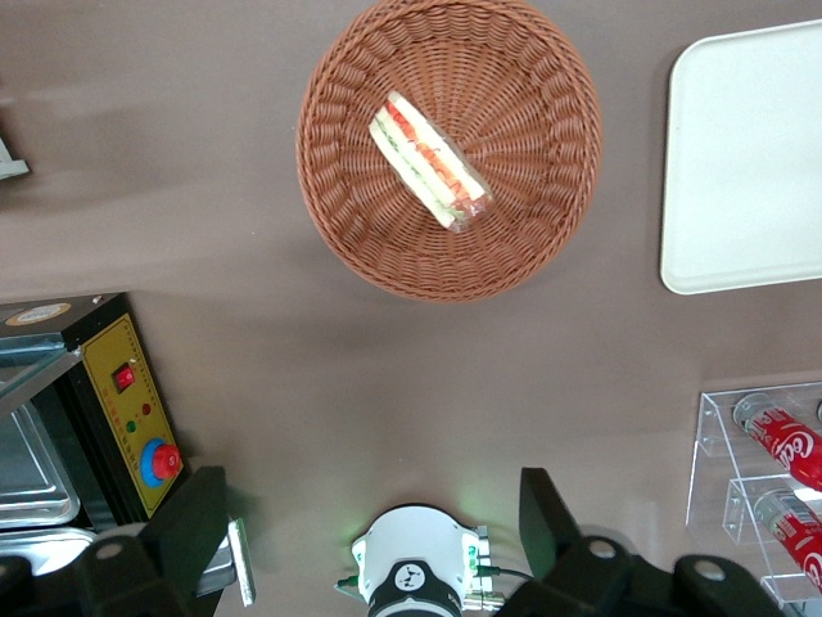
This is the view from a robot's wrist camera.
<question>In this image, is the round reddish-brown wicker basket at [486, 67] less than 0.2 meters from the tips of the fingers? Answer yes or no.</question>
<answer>no</answer>
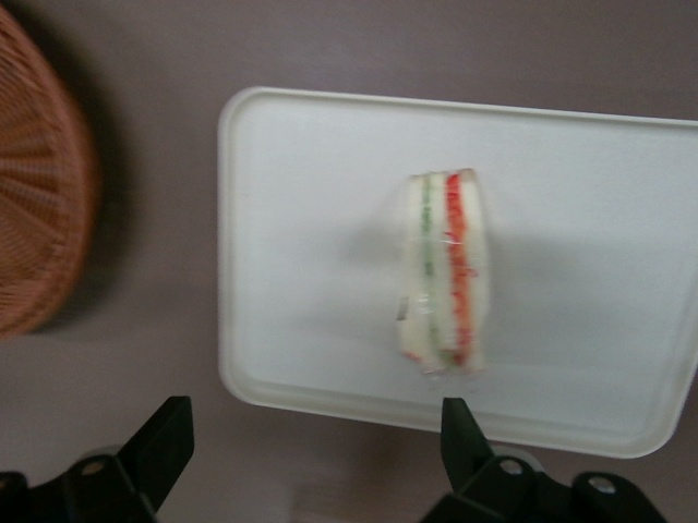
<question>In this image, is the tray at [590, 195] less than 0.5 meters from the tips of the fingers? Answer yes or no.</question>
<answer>yes</answer>
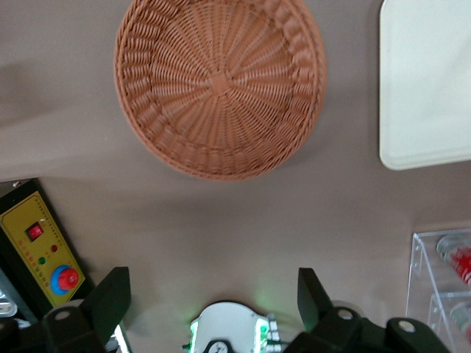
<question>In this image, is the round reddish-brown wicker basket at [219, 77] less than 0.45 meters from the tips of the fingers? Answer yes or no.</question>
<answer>yes</answer>
